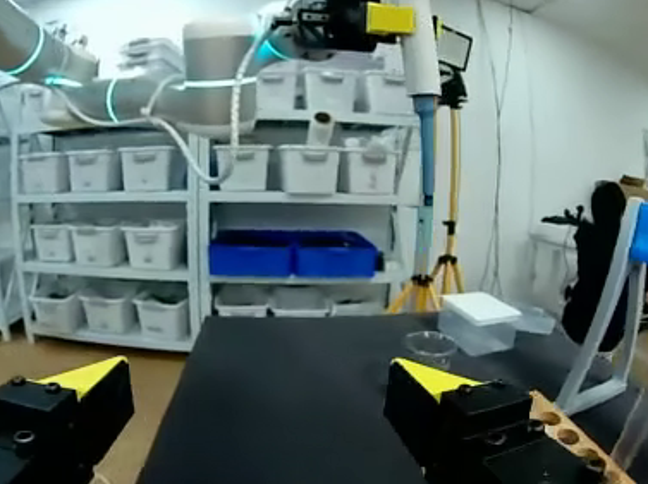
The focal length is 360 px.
I want to know how far point column 98, row 40 is from the camera.
1: 2.8 m
2: 1.9 m
2
Please tell me the depth of point column 73, row 366 as seen from the camera.
1: 0.8 m
2: 1.6 m
3: 0.4 m
2
Point column 303, row 325 or point column 509, row 143: which one is nearer the camera?
1: point column 509, row 143
2: point column 303, row 325
2
Quick check: how far is point column 153, row 208 from point column 318, row 452?
1: 1.3 m
2: 2.2 m
2
